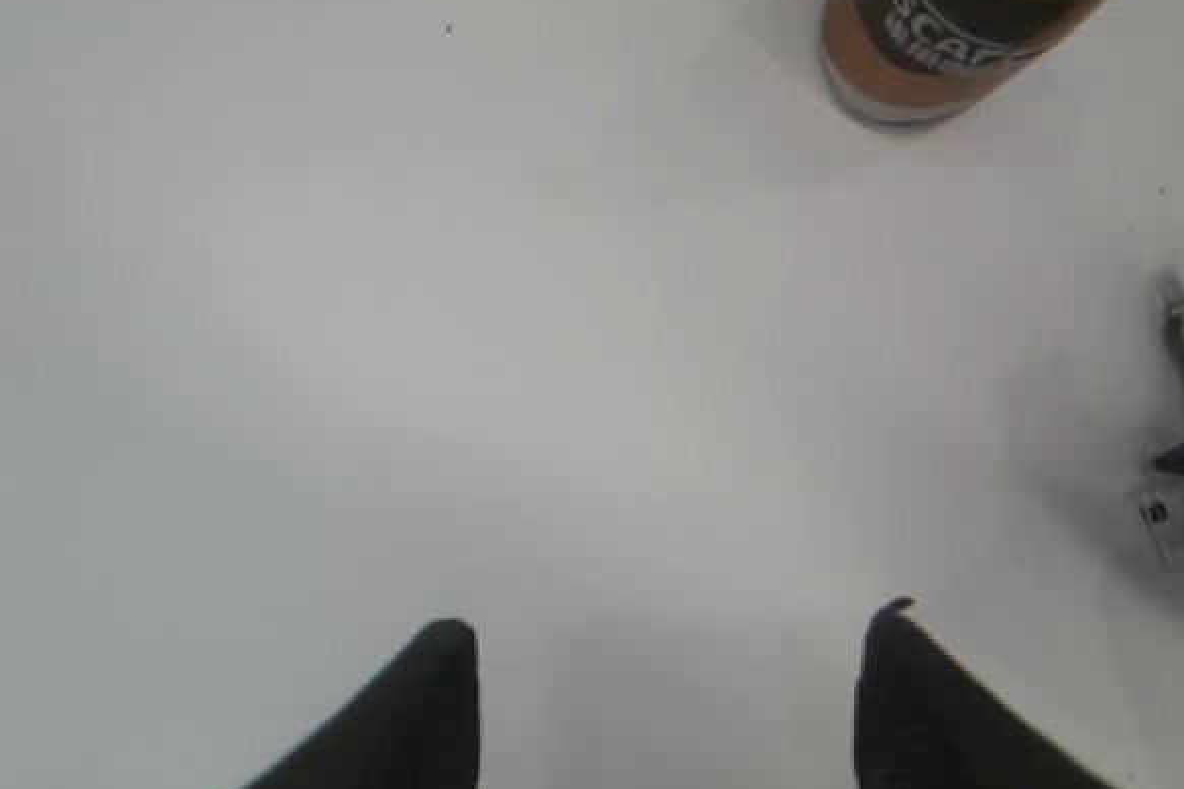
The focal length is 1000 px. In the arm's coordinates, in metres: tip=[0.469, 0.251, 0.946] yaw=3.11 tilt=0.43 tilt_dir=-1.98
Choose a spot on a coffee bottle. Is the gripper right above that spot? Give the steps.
Coffee bottle: at (957, 43)
Spot straight below the gripper: (561, 548)
Gap right in the image ≈ 0.093 m
Gap up in the image ≈ 0.133 m
Image right, in the arm's axes = (cos(yaw), sin(yaw)) = (cos(3.11), sin(3.11)) = (-1.000, 0.032)
Image up, in the arm's axes = (-sin(yaw), cos(yaw)) = (-0.032, -1.000)
Move = gap right × image right + gap up × image up = 0.093 × (-1.000, 0.032) + 0.133 × (-0.032, -1.000) = (-0.097, -0.130) m
New position = tip + move = (0.469, 0.251) + (-0.097, -0.130) = (0.372, 0.121) m
Distance to move = √((-0.097)² + (-0.130)²) = 0.162 m
Lined up (within 0.02 m)? 0.162 ≥ 0.02, so no
